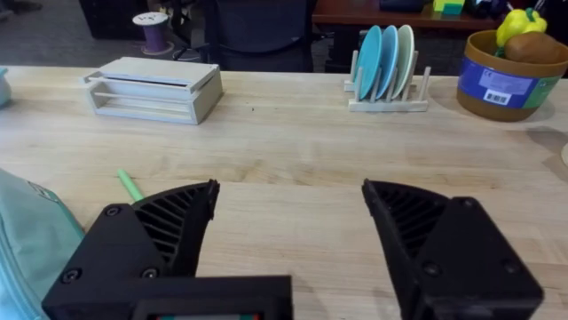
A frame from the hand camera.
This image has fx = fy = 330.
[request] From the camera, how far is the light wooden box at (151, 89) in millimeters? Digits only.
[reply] 510
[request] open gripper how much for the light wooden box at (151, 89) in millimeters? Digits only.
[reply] 101
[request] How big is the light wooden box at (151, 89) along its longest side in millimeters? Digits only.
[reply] 211
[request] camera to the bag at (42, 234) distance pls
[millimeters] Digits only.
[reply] 270
